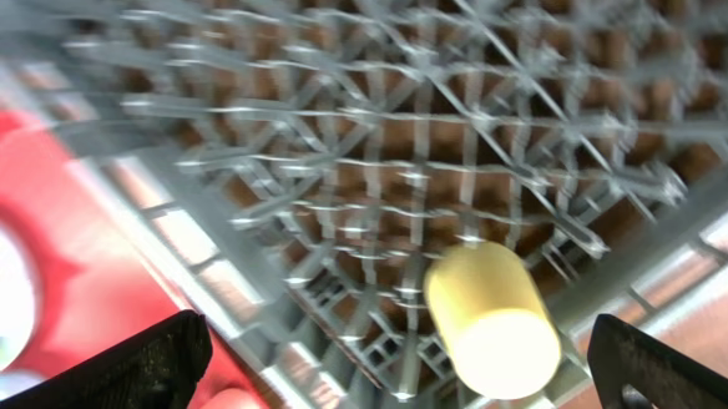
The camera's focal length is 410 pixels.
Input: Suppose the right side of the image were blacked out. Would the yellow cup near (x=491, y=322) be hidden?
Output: Yes
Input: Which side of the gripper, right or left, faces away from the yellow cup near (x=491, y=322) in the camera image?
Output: Left
